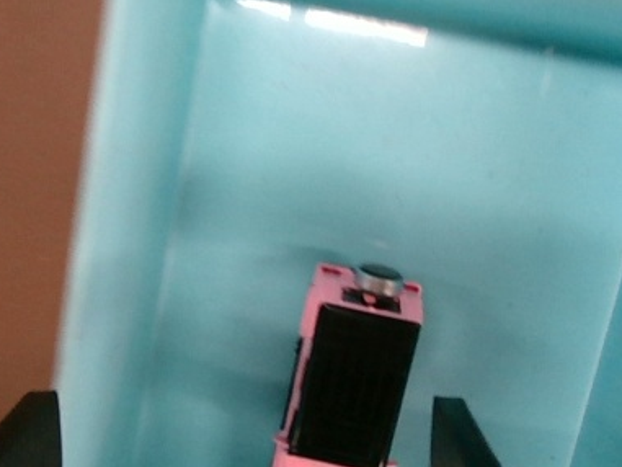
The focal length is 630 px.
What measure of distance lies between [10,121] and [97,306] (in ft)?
0.425

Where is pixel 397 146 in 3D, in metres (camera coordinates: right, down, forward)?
(0.041, -0.042, 0.303)

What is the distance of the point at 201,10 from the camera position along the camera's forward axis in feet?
0.936

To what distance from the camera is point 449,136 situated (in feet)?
0.989

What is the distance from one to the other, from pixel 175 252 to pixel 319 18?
0.441 feet

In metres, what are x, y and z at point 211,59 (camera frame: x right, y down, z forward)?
(-0.048, -0.083, 0.297)

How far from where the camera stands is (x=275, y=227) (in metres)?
0.313

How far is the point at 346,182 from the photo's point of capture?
1.008ft

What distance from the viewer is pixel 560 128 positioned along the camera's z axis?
29.9 cm

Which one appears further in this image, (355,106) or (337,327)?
(355,106)

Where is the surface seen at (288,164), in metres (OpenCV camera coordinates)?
(-0.011, -0.034, 0.306)

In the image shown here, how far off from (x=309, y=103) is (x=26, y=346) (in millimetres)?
193

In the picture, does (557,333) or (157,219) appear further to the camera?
(557,333)

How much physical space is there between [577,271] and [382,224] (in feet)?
0.321

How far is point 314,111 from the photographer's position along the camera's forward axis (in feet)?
0.986

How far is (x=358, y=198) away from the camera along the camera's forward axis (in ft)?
1.013

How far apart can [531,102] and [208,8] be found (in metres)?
0.159

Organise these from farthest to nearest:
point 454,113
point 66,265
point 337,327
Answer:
point 66,265 → point 454,113 → point 337,327

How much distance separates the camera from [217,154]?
306 mm

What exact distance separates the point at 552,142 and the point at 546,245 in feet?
0.165

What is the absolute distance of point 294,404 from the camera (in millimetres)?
283

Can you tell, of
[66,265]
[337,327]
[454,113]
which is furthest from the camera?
[66,265]

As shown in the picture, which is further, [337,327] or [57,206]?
[57,206]
